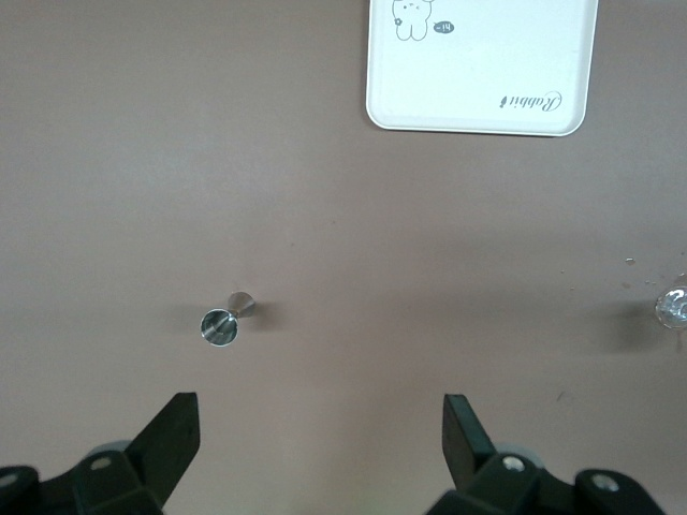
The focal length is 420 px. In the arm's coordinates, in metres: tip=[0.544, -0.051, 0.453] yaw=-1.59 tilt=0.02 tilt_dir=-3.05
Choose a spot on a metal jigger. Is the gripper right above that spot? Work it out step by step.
Metal jigger: at (218, 326)
Spot straight below the gripper: (339, 269)
Error right in the image ≈ -0.153 m
Error up in the image ≈ -0.058 m
Image right, in the arm's axes = (cos(yaw), sin(yaw)) = (cos(-1.59), sin(-1.59)) = (-0.019, -1.000)
Image up, in the arm's axes = (-sin(yaw), cos(yaw)) = (1.000, -0.019)
Move = error right × image right + error up × image up = -0.153 × (-0.019, -1.000) + (-0.058) × (1.000, -0.019) = (-0.055, 0.154) m
New position = tip + move = (0.544, -0.051) + (-0.055, 0.154) = (0.489, 0.103) m
Distance to move = √((-0.055)² + 0.154²) = 0.164 m
Lined up (within 0.02 m)? 0.164 ≥ 0.02, so no
